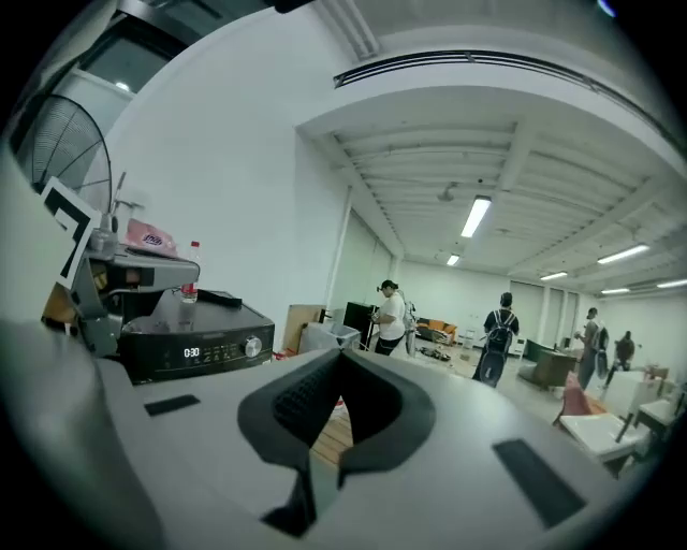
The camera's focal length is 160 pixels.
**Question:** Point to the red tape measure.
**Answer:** I don't see the red tape measure anywhere in the frame.

**Question:** dial visible?
**Answer:** yes

**Question:** From the camera, how far is pixel (237, 160) (m)? Answer in a sentence.
**Answer:** The range from the camera to pixel (237, 160) is 0.88m.

**Question:** Could you estimate how far pixel (364, 277) is from the camera (m)? Answer in a sentence.
**Answer:** Pixel (364, 277) appears at a camera distance of 3.50m.

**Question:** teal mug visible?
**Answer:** no

